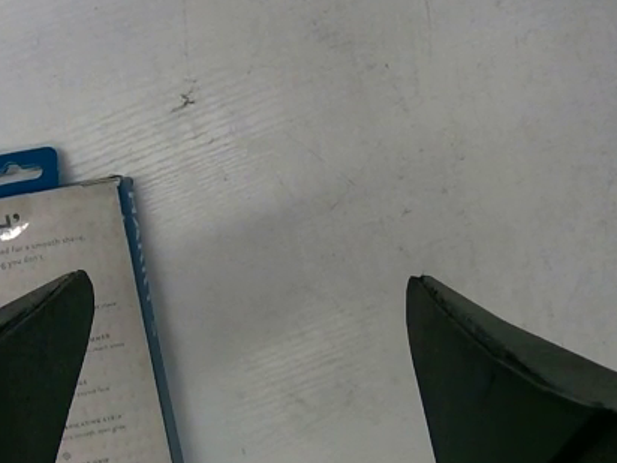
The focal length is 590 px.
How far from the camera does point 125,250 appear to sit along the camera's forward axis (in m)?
0.271

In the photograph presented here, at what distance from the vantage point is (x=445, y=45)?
12.60 inches

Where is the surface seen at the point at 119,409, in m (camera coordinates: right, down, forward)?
(-0.090, 0.085, 0.276)

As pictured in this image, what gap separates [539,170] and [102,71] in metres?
0.242

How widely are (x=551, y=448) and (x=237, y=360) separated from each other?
0.831ft

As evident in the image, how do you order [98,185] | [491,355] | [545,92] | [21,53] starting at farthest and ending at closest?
[545,92] > [21,53] > [98,185] > [491,355]

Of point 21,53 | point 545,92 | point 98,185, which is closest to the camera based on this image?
point 98,185

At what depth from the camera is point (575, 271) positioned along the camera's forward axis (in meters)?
0.339

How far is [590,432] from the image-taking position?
0.221 ft

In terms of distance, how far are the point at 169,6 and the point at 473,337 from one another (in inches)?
10.17

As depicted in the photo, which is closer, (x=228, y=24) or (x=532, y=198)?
(x=228, y=24)

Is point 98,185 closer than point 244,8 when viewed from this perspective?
Yes

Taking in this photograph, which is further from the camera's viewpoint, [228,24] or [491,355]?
[228,24]

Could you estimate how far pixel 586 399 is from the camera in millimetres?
76

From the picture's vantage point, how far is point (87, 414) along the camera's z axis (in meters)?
0.274

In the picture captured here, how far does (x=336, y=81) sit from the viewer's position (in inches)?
12.35

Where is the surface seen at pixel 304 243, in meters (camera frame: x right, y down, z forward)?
(-0.002, 0.006, 0.317)

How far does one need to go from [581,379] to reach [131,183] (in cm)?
24.6

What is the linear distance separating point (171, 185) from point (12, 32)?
0.370ft

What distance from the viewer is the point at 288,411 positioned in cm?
32.3

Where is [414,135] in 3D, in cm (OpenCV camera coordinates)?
(5.7, -5.2, 32.1)

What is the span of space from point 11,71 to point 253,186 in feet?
0.455

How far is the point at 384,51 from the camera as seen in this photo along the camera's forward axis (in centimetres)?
31.6
